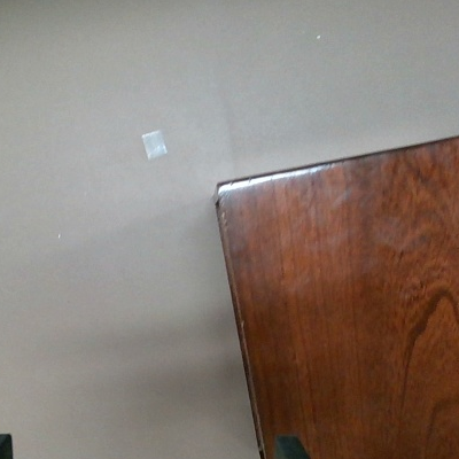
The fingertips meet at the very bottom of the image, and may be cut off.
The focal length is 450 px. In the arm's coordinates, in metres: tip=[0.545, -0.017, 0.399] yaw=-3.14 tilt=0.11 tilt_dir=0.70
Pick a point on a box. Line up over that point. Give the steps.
Box: at (398, 342)
Going straight down, the gripper lands at: (190, 277)
Error right in the picture: about 0.174 m
Error up in the picture: about -0.020 m
Picture right, in the arm's axes = (cos(yaw), sin(yaw)) = (cos(-3.14), sin(-3.14)) = (-1.000, -0.002)
Picture up, in the arm's axes = (-sin(yaw), cos(yaw)) = (0.002, -1.000)
Move = error right * picture right + error up * picture up = 0.174 * (-1.000, -0.002) + (-0.020) * (0.002, -1.000) = (-0.174, 0.020) m
Target = tip + move = (0.545, -0.017) + (-0.174, 0.020) = (0.371, 0.003) m
Distance to move = sqrt((-0.174)^2 + 0.020^2) = 0.175 m
Already lined up (within 0.02 m)? 0.175 >= 0.02, so no
